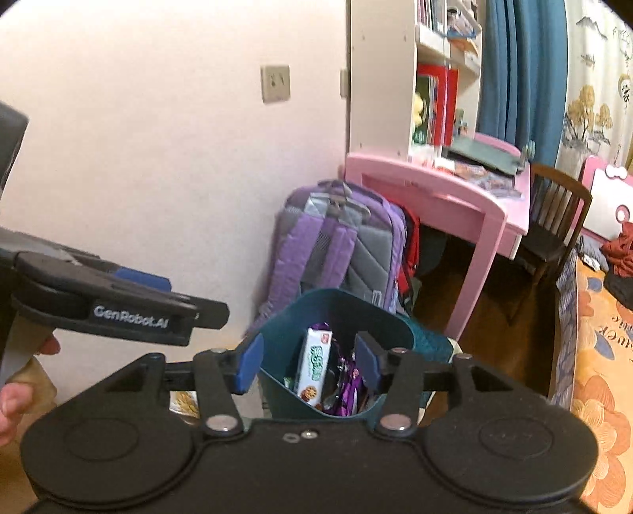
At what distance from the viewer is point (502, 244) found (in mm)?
644

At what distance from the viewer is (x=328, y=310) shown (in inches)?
22.21

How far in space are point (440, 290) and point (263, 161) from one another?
1.225m

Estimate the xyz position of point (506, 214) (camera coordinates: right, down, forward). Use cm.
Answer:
(47.3, -13.2, 59.0)

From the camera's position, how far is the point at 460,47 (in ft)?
2.542

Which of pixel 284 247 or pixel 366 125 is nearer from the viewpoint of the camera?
pixel 284 247

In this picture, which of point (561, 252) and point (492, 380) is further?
point (561, 252)

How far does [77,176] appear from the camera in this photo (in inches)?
13.15

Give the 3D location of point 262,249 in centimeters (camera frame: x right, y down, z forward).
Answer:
(-12.4, -5.1, 74.7)

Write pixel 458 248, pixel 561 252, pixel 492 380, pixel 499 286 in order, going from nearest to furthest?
pixel 492 380 < pixel 561 252 < pixel 499 286 < pixel 458 248

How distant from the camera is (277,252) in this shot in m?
0.718

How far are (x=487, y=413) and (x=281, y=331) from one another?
47.2 cm

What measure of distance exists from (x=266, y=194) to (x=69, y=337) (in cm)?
53.7

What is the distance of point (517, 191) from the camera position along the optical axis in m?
0.753

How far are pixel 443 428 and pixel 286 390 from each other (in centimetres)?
34.8

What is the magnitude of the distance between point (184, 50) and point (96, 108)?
0.185 m

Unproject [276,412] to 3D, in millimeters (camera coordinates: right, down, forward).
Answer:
(-63, 263, 493)

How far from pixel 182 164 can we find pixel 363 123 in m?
0.532

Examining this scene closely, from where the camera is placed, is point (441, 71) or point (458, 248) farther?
point (458, 248)

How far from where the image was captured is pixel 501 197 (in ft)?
2.368

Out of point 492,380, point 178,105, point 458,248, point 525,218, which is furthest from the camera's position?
point 458,248

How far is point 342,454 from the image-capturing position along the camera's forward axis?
4.9cm

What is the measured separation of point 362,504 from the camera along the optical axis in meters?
0.036
